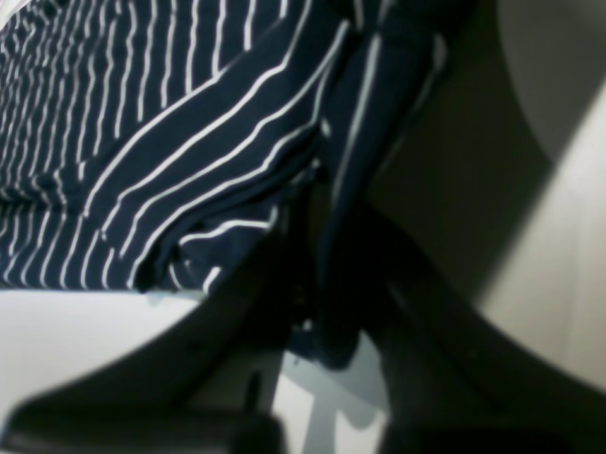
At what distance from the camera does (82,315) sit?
10.57 inches

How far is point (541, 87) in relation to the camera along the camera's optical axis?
0.426 ft

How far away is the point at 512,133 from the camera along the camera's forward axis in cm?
13.3

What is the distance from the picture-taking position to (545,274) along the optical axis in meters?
0.118

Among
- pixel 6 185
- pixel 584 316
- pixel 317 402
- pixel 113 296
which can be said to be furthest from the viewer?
pixel 6 185

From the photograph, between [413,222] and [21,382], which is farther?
[21,382]

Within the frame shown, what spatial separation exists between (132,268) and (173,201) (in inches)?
1.93

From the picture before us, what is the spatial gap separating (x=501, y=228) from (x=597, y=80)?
0.215 feet

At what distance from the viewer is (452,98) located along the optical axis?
149 mm

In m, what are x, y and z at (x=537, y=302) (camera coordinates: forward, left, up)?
(0.118, -0.085, -0.027)

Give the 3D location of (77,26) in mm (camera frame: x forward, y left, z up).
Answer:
(361, 221, 199)

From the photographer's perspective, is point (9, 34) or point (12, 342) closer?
point (12, 342)

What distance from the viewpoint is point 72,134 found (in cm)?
30.0

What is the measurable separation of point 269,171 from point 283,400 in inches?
4.38

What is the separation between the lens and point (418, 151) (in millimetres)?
153

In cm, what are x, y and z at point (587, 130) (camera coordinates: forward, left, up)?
(11.9, -10.6, 3.6)

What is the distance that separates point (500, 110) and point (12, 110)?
0.507 m

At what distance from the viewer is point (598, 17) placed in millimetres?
123

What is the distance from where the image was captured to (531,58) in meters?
0.134

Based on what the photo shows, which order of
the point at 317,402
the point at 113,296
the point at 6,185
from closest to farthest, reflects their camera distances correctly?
the point at 317,402, the point at 113,296, the point at 6,185

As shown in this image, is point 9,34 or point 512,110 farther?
point 9,34

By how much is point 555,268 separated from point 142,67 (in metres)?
0.288

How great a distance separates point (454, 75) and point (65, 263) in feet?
0.931
